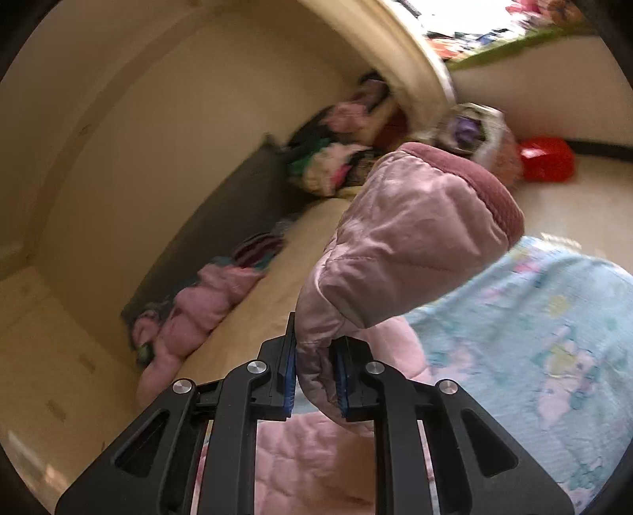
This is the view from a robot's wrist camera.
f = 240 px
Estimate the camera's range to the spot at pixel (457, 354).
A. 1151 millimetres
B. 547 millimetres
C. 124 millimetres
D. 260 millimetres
D.
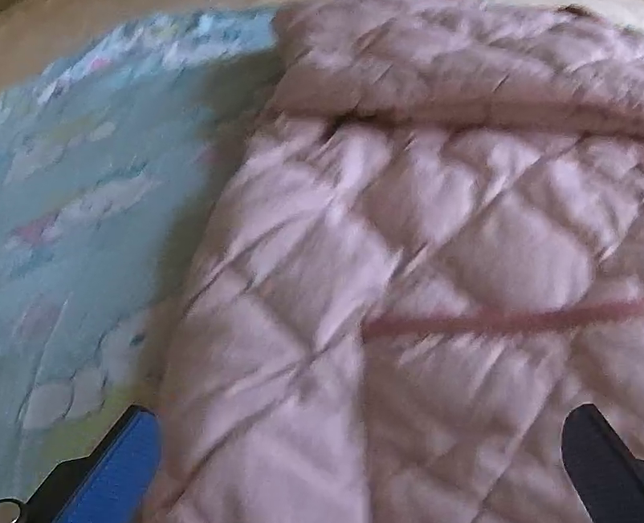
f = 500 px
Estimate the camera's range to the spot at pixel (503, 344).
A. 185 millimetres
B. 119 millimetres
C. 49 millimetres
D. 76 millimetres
A.
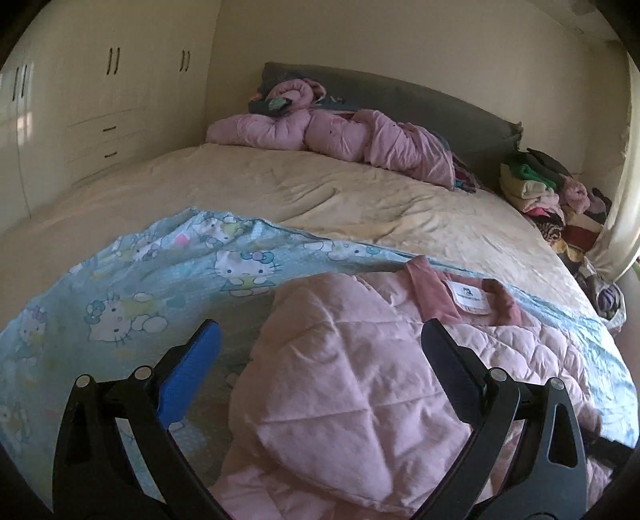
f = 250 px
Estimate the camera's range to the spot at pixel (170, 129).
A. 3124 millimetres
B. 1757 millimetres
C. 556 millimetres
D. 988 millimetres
B.
